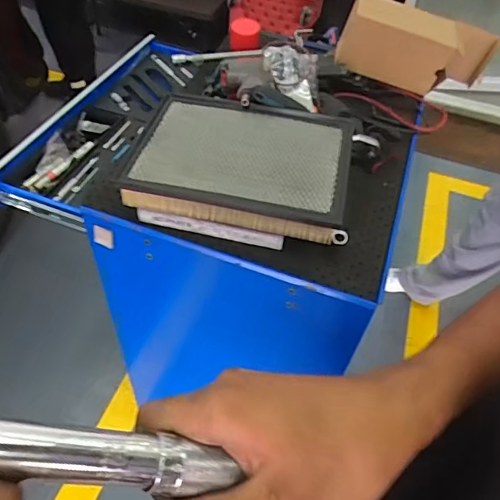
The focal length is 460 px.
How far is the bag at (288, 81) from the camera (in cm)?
80.8
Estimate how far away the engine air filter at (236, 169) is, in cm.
71.8
